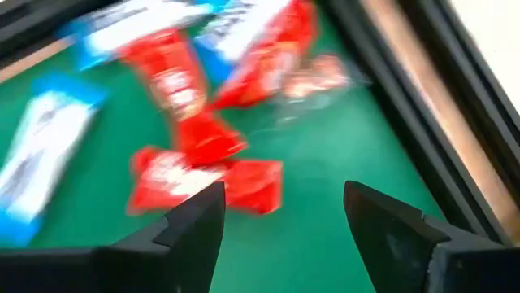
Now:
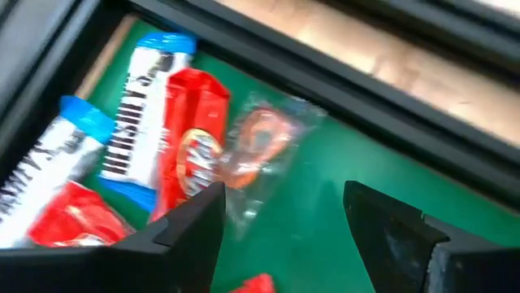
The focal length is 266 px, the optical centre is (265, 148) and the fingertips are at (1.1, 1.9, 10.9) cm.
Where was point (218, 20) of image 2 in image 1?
out of view
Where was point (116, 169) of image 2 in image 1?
[212, 37]
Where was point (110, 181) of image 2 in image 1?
[202, 43]
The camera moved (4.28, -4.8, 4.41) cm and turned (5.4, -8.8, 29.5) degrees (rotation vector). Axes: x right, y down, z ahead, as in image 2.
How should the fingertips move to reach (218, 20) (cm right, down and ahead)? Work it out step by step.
Same point in image 1: out of view, so can't triangulate
Estimated depth ≈ 14.0 cm
Right of the camera = (x - centre x) · depth / focal length = (218 - 265) · 14.0 / 266 = -2.5 cm
Down from the camera = (y - centre y) · depth / focal length = (20 - 148) · 14.0 / 266 = -6.7 cm
From the fingertips = (right, down, depth) - fingertips = (-2.5, -6.7, 14.0) - (1.1, 1.9, 10.9) = (-3.6, -8.6, 3.1) cm
If I closed now, would that point be between the fingertips? no
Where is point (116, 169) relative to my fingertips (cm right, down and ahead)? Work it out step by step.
Same point in image 1: (212, 37)
Lens distortion: small
Corrected for the turn = (212, 37) rotated by (-5.4, 8.8, -29.5) degrees = (214, 95)
Parallax in x = 214 - 116 = 98 px
Pixels from centre = 214 - 265 = -51 px
Depth = (focal length · move right - pixels from centre · move ahead) / parallax = (266 · 4.28 - (-51) · 4.41) / 98 = (1138.48 - (-224.91)) / 98 = 1363.39 / 98 = 13.9 cm
Right of the camera = (x - centre x) · depth / focal length = (116 - 265) · 13.9 / 266 = -7.8 cm
Down from the camera = (y - centre y) · depth / focal length = (169 - 148) · 13.9 / 266 = 1.1 cm
From the fingertips = (right, down, depth) - fingertips = (-7.8, 1.1, 13.9) - (1.1, 1.9, 10.9) = (-8.9, -0.8, 3.0) cm
If I closed now, would that point be between the fingertips? no
